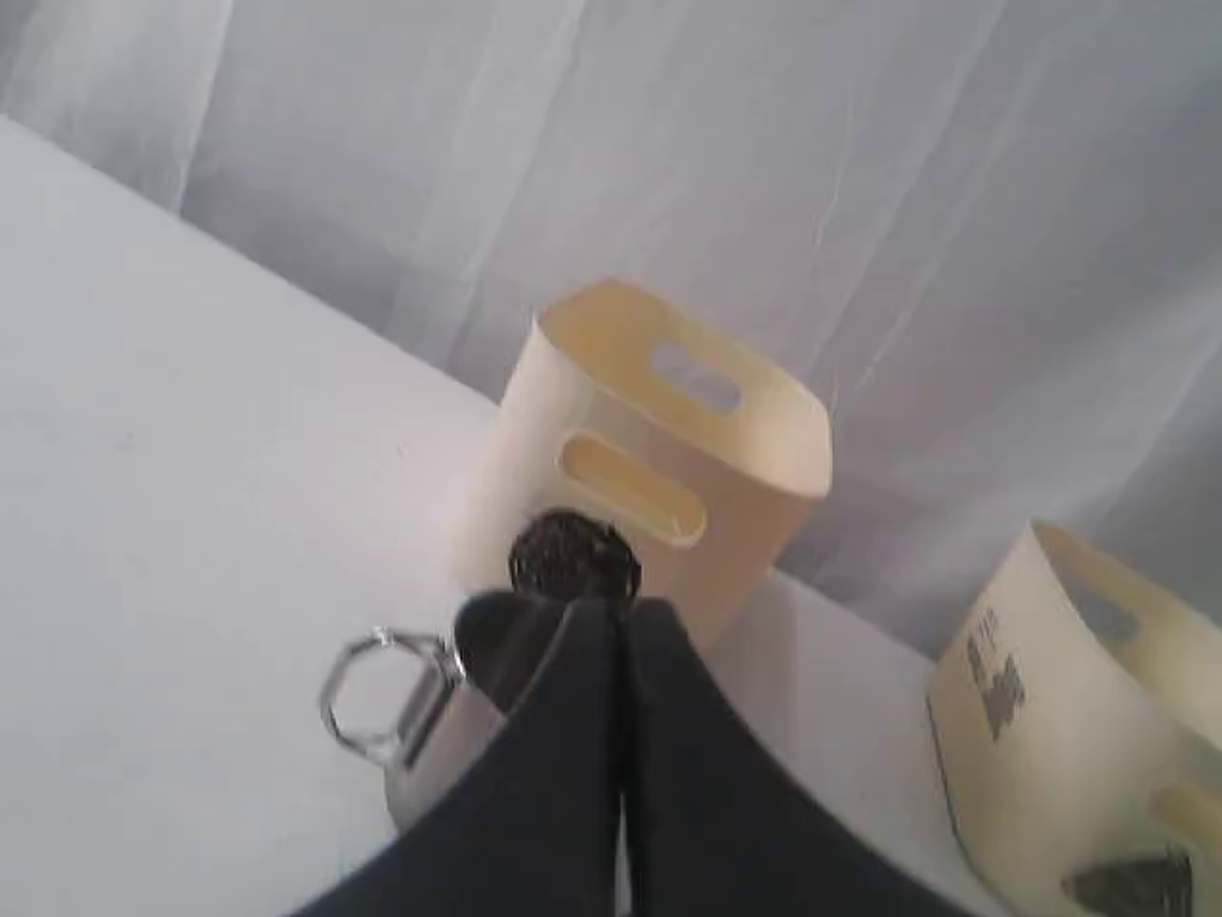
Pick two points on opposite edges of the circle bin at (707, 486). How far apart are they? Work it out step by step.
True span ≈ 16.4 cm
Edge pixels: (498, 418), (798, 525)
Span in pixels = √((798 − 498)² + (525 − 418)²) = 319 px
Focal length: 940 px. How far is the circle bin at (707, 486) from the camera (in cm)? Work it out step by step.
Distance = focal length × true span ÷ span in pixels = 940 × 16.4 ÷ 319 = 48.3 cm
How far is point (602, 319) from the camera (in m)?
0.64
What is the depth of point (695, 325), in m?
0.67
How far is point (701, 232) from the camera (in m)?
0.75
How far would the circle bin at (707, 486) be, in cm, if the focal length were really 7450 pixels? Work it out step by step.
Distance = focal length × true span ÷ span in pixels = 7450 × 16.4 ÷ 319 = 383.0 cm
